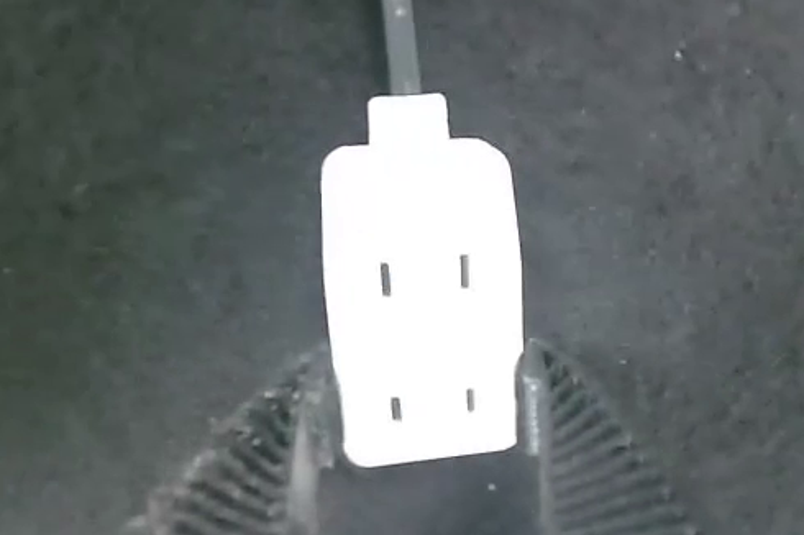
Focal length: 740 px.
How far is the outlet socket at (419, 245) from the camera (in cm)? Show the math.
Actual size ≈ 5.9 cm
Edges: (406, 96), (439, 457)
Size in pixels = √((439 − 406)² + (457 − 96)²) = 363 px
Depth = focal length × actual size / size in pixels = 740 × 5.9 / 363 = 12.0 cm
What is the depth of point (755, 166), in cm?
13.3
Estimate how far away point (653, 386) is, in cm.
13.9
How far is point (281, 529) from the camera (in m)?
0.088
